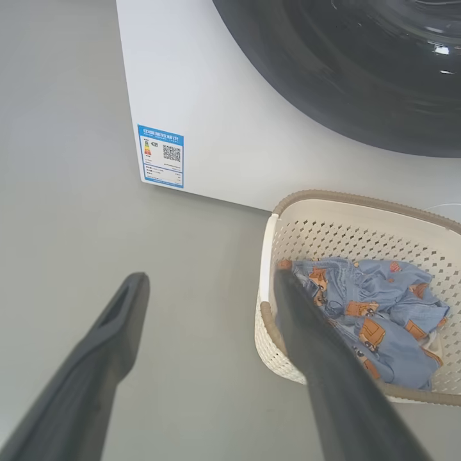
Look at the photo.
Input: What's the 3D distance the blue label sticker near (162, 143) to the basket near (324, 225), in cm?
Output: ~24.7 centimetres.
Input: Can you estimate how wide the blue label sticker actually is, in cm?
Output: ~6.4 centimetres.
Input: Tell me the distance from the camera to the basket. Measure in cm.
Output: ~42.6 centimetres.
